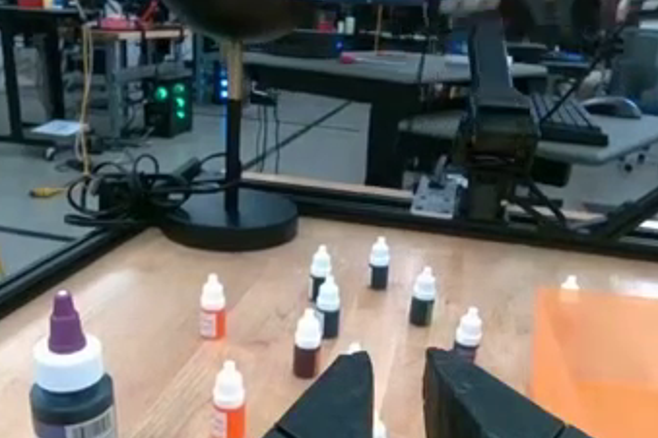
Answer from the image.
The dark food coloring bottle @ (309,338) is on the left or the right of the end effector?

Pretty sure it's left.

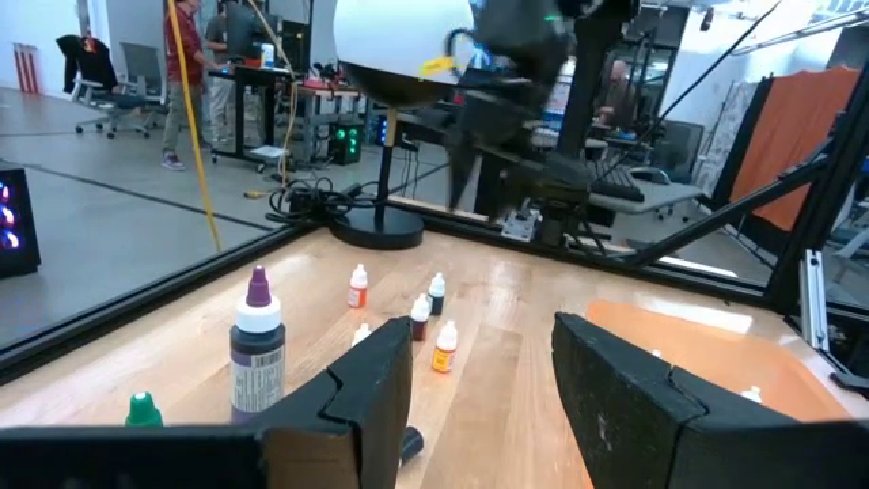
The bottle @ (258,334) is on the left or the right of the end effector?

Pretty sure it's left.

